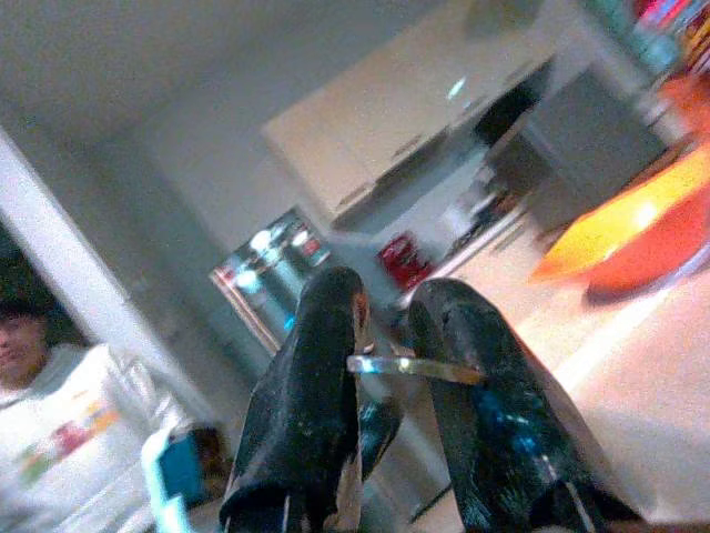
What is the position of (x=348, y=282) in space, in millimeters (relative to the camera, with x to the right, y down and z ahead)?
(-1, 4, 88)

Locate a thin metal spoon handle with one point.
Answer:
(416, 368)

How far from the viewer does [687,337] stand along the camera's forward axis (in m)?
0.28

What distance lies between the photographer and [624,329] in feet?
1.18

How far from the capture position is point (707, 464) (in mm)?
182

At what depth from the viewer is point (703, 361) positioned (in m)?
0.25

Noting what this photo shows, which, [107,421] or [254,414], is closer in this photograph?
[254,414]

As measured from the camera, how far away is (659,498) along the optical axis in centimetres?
18.5

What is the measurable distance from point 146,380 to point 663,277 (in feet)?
4.61

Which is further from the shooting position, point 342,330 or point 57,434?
point 57,434

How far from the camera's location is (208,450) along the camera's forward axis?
0.825 ft

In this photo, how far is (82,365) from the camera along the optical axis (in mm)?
1314

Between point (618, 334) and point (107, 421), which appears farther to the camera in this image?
point (107, 421)

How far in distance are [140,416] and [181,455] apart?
1.25m

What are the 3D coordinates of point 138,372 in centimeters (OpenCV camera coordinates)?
(-66.7, 34.5, 139.0)

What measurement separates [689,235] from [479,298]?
35.7cm

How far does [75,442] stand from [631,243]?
1384 mm

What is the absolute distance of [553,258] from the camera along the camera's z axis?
0.50 meters
